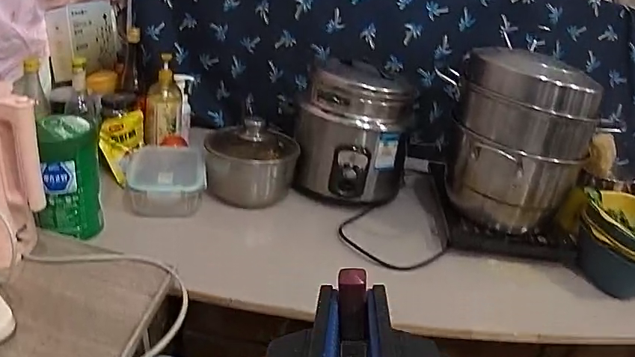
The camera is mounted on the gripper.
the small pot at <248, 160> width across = 7.0 inches
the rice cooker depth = 33.9 inches
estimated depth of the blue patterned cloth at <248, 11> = 41.5 inches
